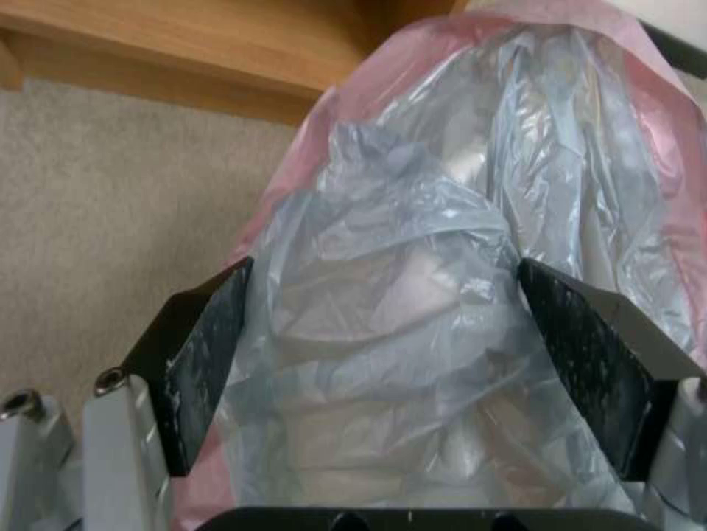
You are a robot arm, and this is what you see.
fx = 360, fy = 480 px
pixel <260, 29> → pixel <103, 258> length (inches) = 8.8
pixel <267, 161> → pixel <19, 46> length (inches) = 8.6
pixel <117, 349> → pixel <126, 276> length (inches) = 1.9
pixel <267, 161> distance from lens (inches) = 15.6
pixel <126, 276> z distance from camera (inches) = 12.2
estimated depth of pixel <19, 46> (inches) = 12.1
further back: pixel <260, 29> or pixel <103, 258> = pixel <260, 29>
